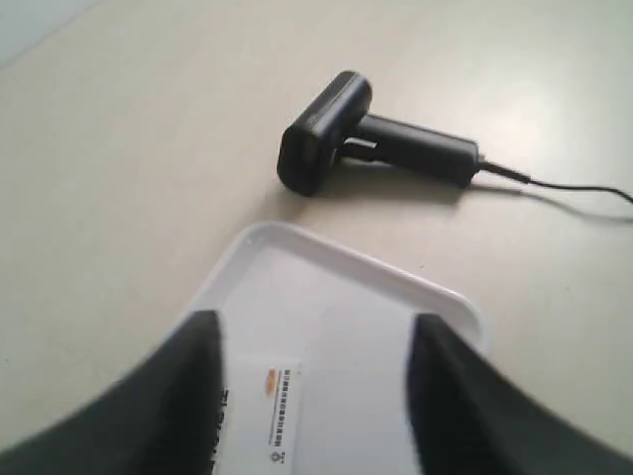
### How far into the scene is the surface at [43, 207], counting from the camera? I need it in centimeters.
41.6

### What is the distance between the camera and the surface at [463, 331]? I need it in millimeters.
352

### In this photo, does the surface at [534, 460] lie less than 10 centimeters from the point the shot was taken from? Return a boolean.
true

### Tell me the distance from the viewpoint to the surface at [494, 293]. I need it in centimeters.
37.3

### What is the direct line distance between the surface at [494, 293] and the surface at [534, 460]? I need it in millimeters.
327

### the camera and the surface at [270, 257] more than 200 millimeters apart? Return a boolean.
true

